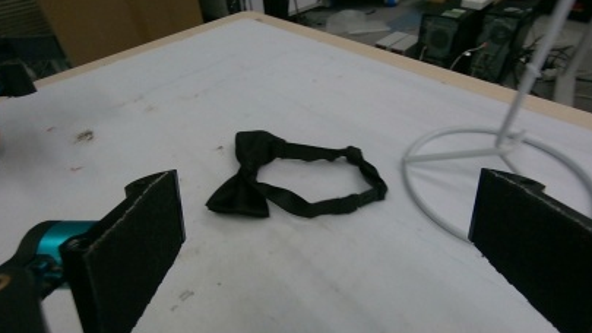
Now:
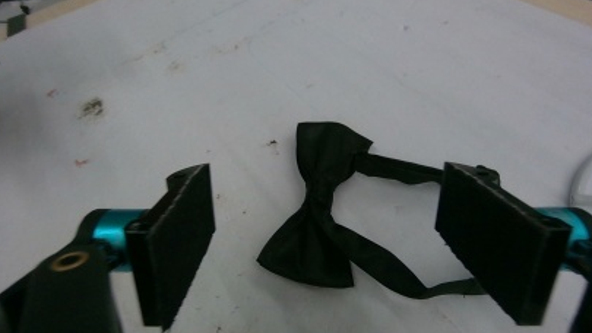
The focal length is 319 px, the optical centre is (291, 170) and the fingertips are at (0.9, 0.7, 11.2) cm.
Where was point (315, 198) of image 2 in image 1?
[245, 168]
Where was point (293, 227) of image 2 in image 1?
[229, 184]
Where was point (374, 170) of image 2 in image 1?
[285, 152]
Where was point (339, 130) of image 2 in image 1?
[264, 135]
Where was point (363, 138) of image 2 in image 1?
[279, 138]
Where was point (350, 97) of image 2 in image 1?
[274, 119]
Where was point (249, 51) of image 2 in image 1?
[206, 98]
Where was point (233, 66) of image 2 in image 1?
[193, 106]
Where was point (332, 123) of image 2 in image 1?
[259, 131]
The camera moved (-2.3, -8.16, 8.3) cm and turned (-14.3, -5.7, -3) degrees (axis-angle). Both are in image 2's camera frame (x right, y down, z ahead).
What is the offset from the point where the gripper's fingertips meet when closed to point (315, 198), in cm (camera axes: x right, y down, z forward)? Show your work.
Match in image 1: (245, 168)
Lens distortion: small
Corrected for the turn = (245, 168) rotated by (14.3, 5.7, 3) degrees = (278, 85)
Disparity in y = 85 - 198 = -113 px
Pixels from centre = 85 - 170 = -85 px
Depth = (focal length * move down - pixels from centre * move ahead) / disparity = (319 * (-8.16) - (-85) * 8.3) / (-113) = (-2603.04 - (-705.5)) / (-113) = -1897.54 / (-113) = 16.8 cm
Right of the camera = (x - centre x) * depth / focal length = (315 - 291) * 16.8 / 319 = 1.3 cm
Down from the camera = (y - centre y) * depth / focal length = (198 - 170) * 16.8 / 319 = 1.5 cm
From the fingertips = (right, down, depth) - fingertips = (1.3, 1.5, 16.8) - (0.9, 0.7, 11.2) = (0.4, 0.8, 5.6) cm
Would the fingertips close on that exact spot? no
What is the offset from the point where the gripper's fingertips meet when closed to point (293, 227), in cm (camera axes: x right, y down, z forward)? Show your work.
Match in image 1: (229, 184)
Lens distortion: small
Corrected for the turn = (229, 184) rotated by (14.3, 5.7, 3) degrees = (262, 101)
Disparity in y = 101 - 227 = -126 px
Pixels from centre = 101 - 170 = -69 px
Depth = (focal length * move down - pixels from centre * move ahead) / disparity = (319 * (-8.16) - (-69) * 8.3) / (-126) = (-2603.04 - (-572.7)) / (-126) = -2030.34 / (-126) = 16.1 cm
Right of the camera = (x - centre x) * depth / focal length = (293 - 291) * 16.1 / 319 = 0.1 cm
Down from the camera = (y - centre y) * depth / focal length = (227 - 170) * 16.1 / 319 = 2.9 cm
From the fingertips = (right, down, depth) - fingertips = (0.1, 2.9, 16.1) - (0.9, 0.7, 11.2) = (-0.8, 2.2, 4.9) cm
Would the fingertips close on that exact spot? no
